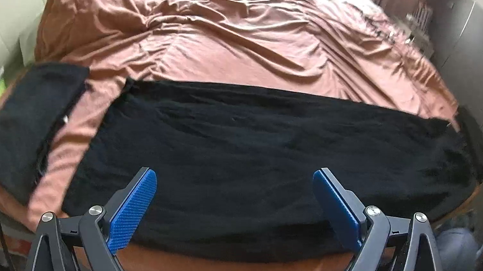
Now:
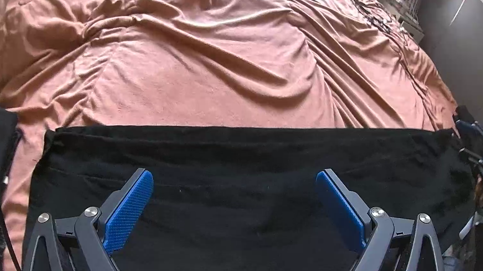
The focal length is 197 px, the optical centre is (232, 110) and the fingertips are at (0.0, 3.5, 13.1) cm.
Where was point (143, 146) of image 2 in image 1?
[208, 92]
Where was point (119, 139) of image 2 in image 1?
[189, 87]
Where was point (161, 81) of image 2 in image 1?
[215, 60]
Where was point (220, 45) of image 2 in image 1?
[256, 42]
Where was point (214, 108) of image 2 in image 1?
[254, 78]
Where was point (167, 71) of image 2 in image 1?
[219, 54]
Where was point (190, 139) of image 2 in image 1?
[239, 91]
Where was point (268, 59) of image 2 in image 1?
[291, 54]
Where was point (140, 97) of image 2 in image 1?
[200, 68]
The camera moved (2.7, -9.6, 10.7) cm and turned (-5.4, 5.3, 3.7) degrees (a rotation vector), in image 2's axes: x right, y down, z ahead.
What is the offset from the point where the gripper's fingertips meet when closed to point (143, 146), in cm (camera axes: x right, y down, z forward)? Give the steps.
Match in image 1: (208, 92)
Lens distortion: small
With the camera's turn undone = (208, 92) rotated by (5.4, -5.3, -3.7) degrees = (187, 75)
Parallax in y = 75 - 146 = -71 px
Pixels from centre = 75 - 110 = -35 px
Depth = (focal length * move down - pixels from centre * move ahead) / parallax = (197 * (-9.6) - (-35) * 10.7) / (-71) = (-1891.2 - (-374.5)) / (-71) = -1516.7 / (-71) = 21.4 cm
Right of the camera ≈ -10.5 cm
Down from the camera ≈ 4.2 cm
From the fingertips = (right, down, depth) - fingertips = (-10.5, 4.2, 21.4) - (0.0, 3.5, 13.1) = (-10.5, 0.7, 8.3) cm
Would the fingertips close on that exact spot? no
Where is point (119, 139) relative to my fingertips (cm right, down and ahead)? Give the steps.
Match in image 1: (189, 87)
Lens distortion: large, but it mostly cancels out here
With the camera's turn undone = (189, 87) rotated by (5.4, -5.3, -3.7) degrees = (167, 71)
Parallax in y = 71 - 139 = -68 px
Pixels from centre = 71 - 110 = -39 px
Depth = (focal length * move down - pixels from centre * move ahead) / parallax = (197 * (-9.6) - (-39) * 10.7) / (-68) = (-1891.2 - (-417.3)) / (-68) = -1473.9 / (-68) = 21.7 cm
Right of the camera ≈ -14.2 cm
Down from the camera ≈ 3.5 cm
From the fingertips = (right, down, depth) - fingertips = (-14.2, 3.5, 21.7) - (0.0, 3.5, 13.1) = (-14.2, 0.0, 8.6) cm
Would the fingertips close on that exact spot? no
